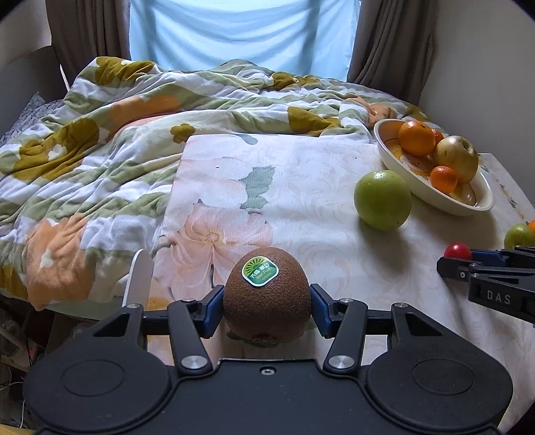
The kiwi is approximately 1.8 in in width.
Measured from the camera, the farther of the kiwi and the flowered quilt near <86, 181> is the flowered quilt.
